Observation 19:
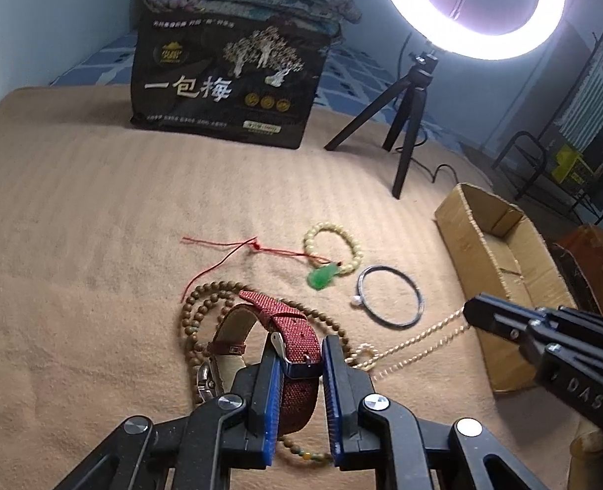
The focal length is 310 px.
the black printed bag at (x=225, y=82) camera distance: 33.7 centimetres.
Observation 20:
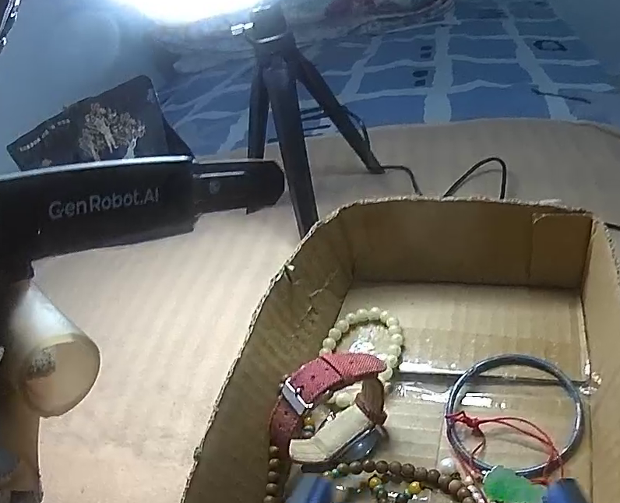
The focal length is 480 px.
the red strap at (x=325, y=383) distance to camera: 20.3 centimetres.
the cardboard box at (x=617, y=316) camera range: 18.9 centimetres.
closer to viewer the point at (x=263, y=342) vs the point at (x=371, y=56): The point at (x=263, y=342).
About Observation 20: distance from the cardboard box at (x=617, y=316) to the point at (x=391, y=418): 12.9 centimetres.
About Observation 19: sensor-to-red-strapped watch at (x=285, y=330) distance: 10.8 centimetres.
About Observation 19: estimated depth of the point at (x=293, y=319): 11.5 centimetres.
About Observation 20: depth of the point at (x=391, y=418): 24.1 centimetres.
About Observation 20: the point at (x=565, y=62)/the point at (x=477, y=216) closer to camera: The point at (x=477, y=216).
